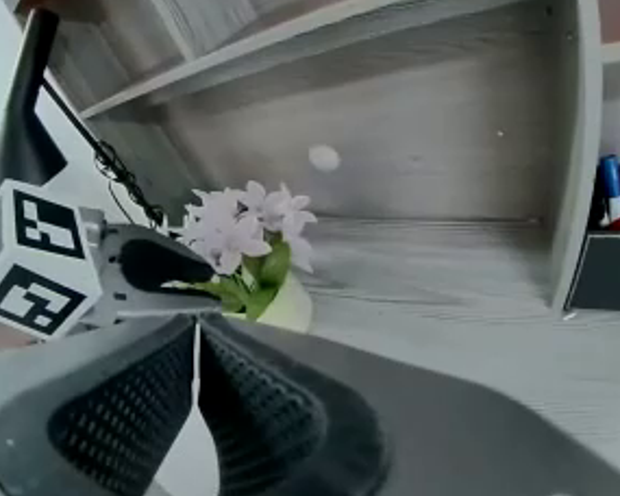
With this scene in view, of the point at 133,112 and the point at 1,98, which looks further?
the point at 1,98

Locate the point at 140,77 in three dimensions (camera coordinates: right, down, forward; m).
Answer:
(-0.288, -0.294, 0.466)

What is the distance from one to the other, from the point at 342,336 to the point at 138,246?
0.272 m

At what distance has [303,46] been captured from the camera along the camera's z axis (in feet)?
1.124

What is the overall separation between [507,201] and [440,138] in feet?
0.417

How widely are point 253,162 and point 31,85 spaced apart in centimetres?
38.1

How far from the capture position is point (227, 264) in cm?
34.2

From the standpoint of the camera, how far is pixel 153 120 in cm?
53.4

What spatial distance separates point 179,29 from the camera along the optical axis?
0.785 ft

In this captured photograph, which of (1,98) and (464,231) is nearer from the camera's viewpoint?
(464,231)

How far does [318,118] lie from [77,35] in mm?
433

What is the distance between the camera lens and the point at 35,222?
0.156m

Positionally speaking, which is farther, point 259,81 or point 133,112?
point 133,112

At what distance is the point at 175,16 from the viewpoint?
232 millimetres

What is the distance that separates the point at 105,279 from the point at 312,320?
0.953 feet

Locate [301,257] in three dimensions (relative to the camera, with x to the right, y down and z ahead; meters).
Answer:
(-0.009, 0.011, 0.383)

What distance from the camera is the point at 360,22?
298 millimetres

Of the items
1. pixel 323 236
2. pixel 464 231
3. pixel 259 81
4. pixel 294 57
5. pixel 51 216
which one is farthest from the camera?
pixel 323 236

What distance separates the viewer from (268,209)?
0.372 metres

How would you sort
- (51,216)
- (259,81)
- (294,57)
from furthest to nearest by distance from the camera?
(259,81), (294,57), (51,216)

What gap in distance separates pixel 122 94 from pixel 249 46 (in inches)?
8.94

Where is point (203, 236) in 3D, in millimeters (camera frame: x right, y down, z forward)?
(-114, -10, 348)

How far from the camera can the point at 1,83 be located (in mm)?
822
